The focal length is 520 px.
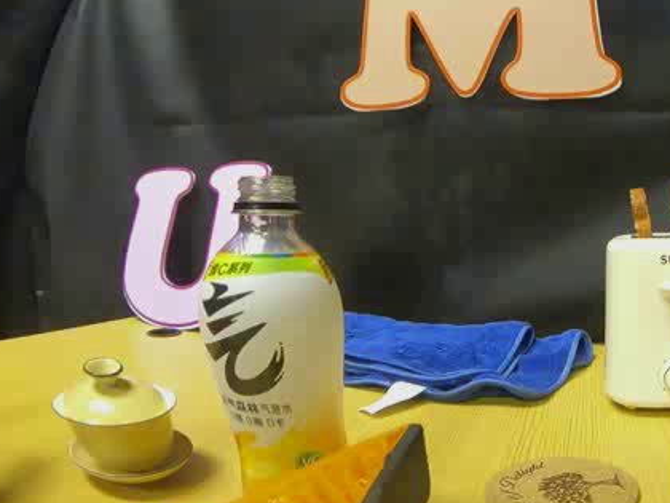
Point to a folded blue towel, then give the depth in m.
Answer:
[461, 353], 0.557 m

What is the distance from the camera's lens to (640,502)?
233 mm

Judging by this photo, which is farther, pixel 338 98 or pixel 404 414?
pixel 338 98

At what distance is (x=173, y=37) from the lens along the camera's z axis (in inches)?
34.82

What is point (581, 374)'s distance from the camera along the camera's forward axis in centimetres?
50.8

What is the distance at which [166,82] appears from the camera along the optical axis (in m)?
0.900

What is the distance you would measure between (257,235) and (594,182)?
0.528m

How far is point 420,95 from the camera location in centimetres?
64.1

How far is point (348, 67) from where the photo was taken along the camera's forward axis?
2.327ft

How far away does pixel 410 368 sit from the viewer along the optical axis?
53.5cm

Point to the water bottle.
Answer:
(271, 340)

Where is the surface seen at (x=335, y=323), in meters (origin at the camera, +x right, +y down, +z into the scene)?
(-0.001, 0.035, 0.223)

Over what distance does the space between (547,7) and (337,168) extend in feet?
1.283

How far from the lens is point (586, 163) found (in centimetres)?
58.2

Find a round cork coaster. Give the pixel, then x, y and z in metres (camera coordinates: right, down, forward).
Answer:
(562,494), at (0.121, 0.174, 0.262)

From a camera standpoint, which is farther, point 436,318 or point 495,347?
point 436,318

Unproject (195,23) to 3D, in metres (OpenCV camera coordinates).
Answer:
(-0.303, -0.444, 0.849)

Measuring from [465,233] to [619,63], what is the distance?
0.336 meters

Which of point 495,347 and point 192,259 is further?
point 192,259

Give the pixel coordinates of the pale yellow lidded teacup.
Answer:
(117, 415)

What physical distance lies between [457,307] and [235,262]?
56.4 cm
